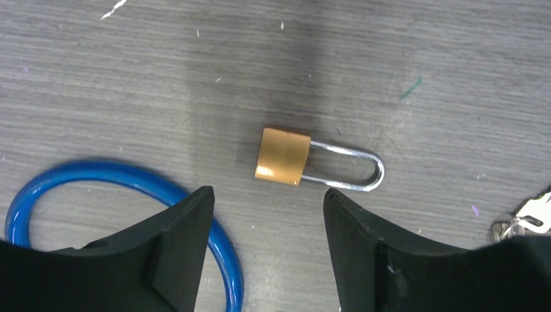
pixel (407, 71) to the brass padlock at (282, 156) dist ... 7.6 centimeters.
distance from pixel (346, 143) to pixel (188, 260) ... 10.1 centimeters.
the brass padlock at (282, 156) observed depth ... 15.0 centimeters.
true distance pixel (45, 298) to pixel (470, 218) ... 20.2 centimeters.
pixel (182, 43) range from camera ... 14.4 centimeters.
